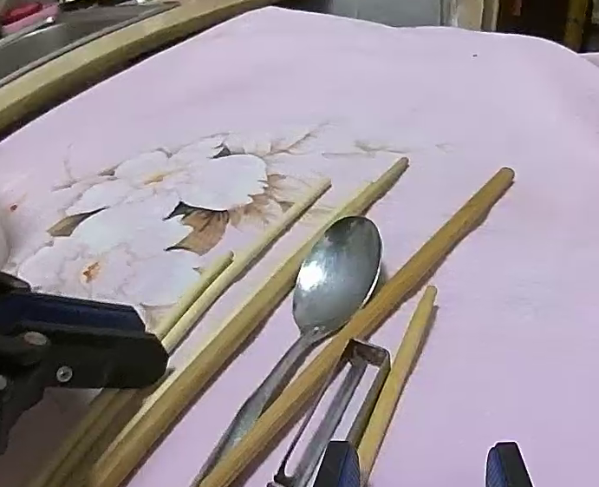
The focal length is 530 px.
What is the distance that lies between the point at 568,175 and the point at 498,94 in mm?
100

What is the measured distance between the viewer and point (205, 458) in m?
0.143

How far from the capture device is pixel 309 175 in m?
0.261

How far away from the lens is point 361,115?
1.004 feet

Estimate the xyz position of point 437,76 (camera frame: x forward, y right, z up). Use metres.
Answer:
(0.341, 0.088, 0.115)

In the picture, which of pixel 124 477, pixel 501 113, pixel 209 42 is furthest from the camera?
pixel 209 42

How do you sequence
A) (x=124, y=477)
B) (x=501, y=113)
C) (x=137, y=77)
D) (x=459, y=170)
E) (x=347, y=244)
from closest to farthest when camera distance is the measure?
(x=124, y=477) < (x=347, y=244) < (x=459, y=170) < (x=501, y=113) < (x=137, y=77)

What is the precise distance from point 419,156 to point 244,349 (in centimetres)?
14.2

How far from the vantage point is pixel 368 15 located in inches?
31.06

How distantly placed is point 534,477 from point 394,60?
0.320 meters

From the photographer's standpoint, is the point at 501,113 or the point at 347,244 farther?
the point at 501,113

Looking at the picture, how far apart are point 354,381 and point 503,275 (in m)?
0.073

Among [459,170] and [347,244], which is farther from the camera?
[459,170]

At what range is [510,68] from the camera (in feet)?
1.120

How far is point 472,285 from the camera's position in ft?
0.603

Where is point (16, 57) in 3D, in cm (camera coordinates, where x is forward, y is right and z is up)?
(79.1, -50.2, 32.8)

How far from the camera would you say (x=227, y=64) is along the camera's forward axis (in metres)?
0.407

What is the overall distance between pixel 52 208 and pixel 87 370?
0.153 meters

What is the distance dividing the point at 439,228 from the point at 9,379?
0.165 m

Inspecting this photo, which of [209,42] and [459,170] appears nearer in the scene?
[459,170]

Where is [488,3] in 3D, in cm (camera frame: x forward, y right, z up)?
(69.4, 25.5, 36.1)

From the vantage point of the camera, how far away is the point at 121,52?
21.10 inches

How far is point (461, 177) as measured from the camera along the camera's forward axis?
24.5cm
